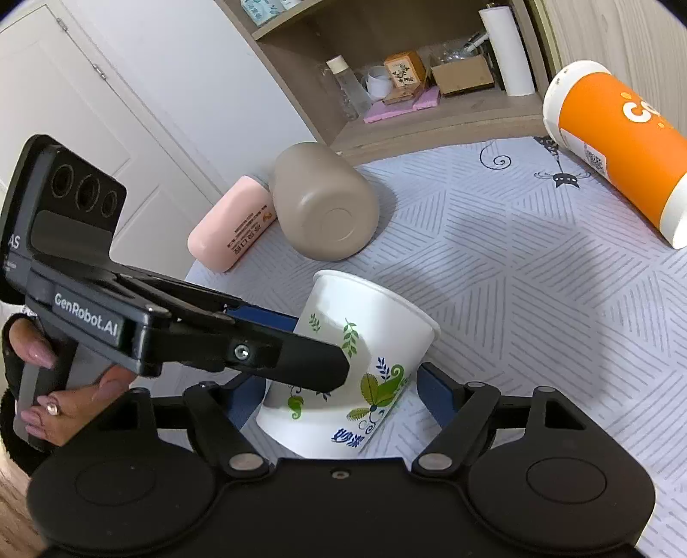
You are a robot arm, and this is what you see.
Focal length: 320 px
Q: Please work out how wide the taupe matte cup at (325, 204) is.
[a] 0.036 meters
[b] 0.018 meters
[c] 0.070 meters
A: c
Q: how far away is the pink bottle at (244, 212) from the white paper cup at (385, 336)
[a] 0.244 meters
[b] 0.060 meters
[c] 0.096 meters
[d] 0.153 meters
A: a
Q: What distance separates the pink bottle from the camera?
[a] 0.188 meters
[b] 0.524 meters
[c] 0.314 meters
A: c
